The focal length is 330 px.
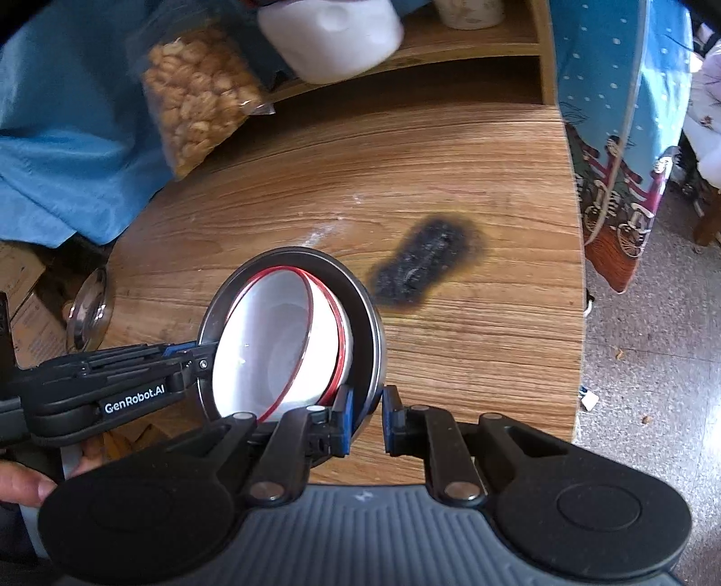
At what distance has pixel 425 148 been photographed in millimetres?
263

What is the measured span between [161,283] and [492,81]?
1.464 feet

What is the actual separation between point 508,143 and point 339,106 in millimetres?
211

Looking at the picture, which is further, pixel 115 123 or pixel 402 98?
pixel 115 123

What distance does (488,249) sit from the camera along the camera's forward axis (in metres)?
0.21

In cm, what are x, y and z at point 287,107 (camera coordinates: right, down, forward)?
(-10.6, -28.2, 39.0)

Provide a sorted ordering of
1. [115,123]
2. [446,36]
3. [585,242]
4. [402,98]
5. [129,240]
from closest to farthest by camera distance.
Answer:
1. [446,36]
2. [402,98]
3. [115,123]
4. [129,240]
5. [585,242]

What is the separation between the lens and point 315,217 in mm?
284

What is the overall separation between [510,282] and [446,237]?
2.19 inches

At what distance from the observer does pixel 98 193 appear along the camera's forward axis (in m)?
0.44

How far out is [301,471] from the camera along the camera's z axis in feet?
0.20

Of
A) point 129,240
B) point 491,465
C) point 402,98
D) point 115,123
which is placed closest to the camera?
point 491,465

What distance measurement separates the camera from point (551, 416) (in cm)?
15.8

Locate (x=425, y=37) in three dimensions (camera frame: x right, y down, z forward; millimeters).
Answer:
(55, -248, 223)

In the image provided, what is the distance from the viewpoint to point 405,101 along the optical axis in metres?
0.30

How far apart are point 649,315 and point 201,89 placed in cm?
108.7

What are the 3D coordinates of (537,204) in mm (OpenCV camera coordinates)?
(120, -75, 203)

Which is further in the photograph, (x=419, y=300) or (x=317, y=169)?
(x=317, y=169)

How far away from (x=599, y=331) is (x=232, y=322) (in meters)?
0.91

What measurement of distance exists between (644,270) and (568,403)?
935mm

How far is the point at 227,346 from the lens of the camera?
0.569ft

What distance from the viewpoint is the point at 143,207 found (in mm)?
485

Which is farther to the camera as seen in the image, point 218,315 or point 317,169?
point 317,169
